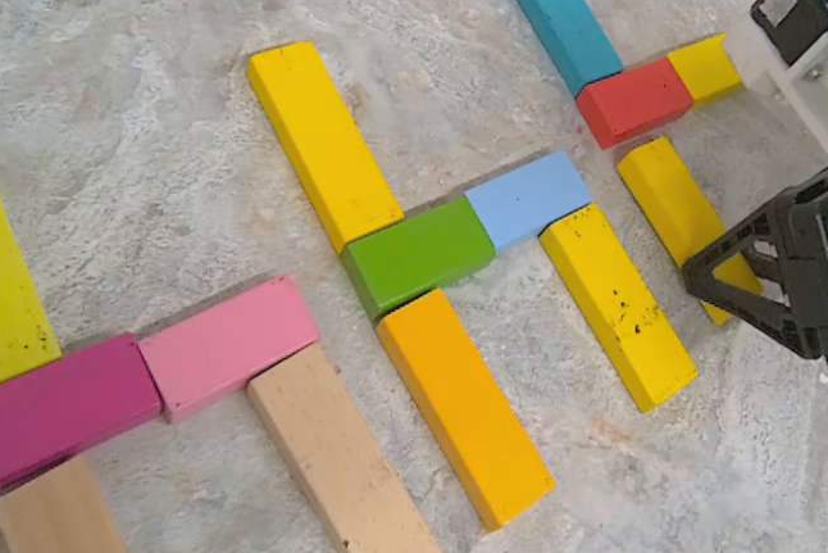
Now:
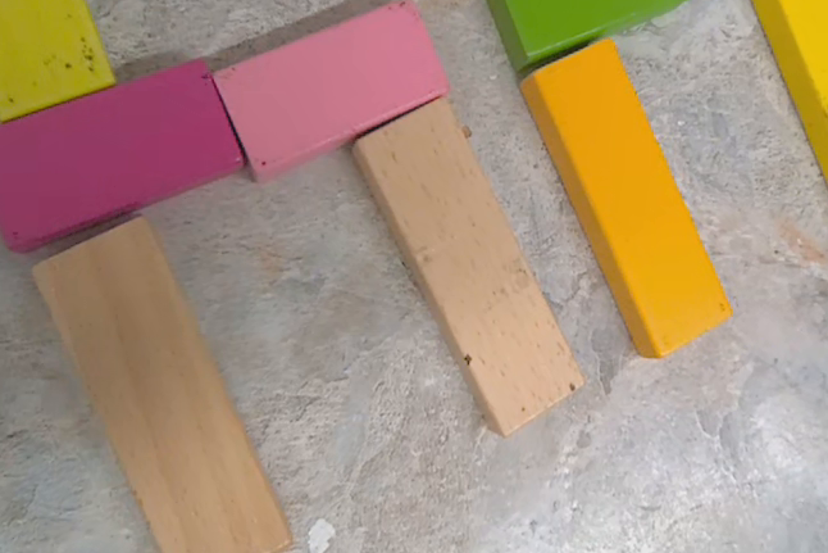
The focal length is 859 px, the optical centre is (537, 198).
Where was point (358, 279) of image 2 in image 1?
[253, 494]
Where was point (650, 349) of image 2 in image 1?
[495, 523]
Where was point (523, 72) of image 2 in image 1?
[377, 320]
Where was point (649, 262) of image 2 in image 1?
[487, 454]
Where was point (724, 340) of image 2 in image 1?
[557, 514]
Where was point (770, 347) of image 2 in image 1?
[595, 515]
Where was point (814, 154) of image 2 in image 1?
[610, 360]
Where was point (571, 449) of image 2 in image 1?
out of view
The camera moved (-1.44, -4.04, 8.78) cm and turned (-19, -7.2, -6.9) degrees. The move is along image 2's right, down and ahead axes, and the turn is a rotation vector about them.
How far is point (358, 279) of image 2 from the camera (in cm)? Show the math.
In image 1: (253, 494)
Lens distortion: small, but non-square pixels can throw off triangulation
Depth ~ 24.5 cm
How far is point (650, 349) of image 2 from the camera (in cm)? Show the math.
In image 1: (495, 523)
Lens distortion: small, but non-square pixels can throw off triangulation
Depth ~ 26.4 cm
